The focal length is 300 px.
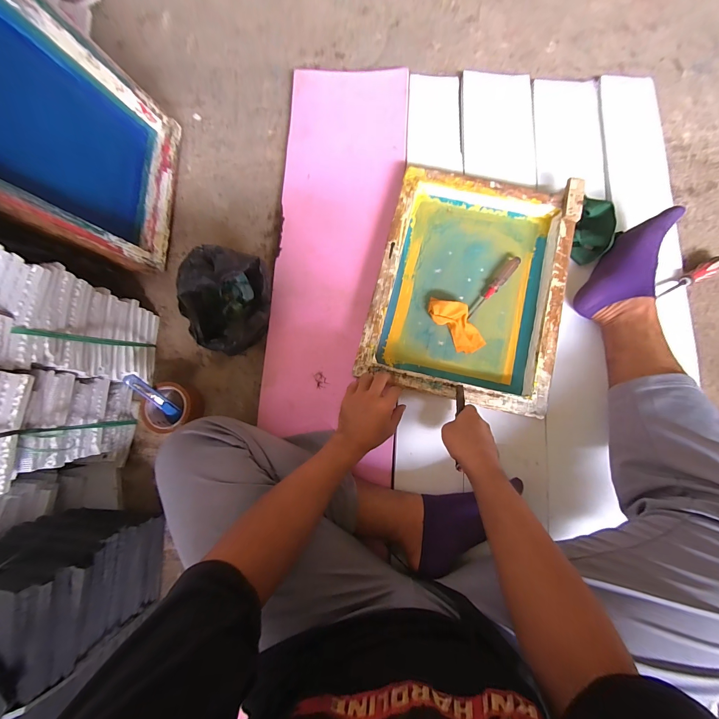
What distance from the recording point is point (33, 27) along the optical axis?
492 mm

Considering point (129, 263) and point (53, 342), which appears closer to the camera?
point (53, 342)

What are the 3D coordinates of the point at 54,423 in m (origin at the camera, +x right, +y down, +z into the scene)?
(-0.462, 0.097, 0.460)

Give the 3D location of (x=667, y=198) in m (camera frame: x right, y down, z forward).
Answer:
(0.642, -0.335, 0.633)

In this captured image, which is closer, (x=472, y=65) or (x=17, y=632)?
(x=17, y=632)

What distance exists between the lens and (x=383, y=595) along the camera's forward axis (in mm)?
428

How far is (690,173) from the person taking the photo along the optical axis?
0.66 metres

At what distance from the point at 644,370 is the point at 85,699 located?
30.64 inches

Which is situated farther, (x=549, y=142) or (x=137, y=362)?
(x=549, y=142)

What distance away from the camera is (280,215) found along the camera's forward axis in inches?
26.55

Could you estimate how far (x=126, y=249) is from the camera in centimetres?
58.4

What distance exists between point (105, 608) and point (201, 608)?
13.21 inches

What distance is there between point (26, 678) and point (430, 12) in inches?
54.91

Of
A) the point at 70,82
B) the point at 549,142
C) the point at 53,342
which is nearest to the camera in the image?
the point at 53,342

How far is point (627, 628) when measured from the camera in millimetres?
367

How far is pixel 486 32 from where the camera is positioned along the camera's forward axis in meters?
0.72

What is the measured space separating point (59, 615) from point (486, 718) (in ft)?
1.67

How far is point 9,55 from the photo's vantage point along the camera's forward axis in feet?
1.55

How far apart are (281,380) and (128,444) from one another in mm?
327

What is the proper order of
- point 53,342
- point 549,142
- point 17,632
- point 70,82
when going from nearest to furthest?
point 17,632, point 53,342, point 70,82, point 549,142

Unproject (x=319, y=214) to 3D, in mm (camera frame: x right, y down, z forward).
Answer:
(-89, -319, 671)

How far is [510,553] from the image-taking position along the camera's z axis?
356mm

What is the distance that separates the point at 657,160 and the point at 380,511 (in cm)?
92.2
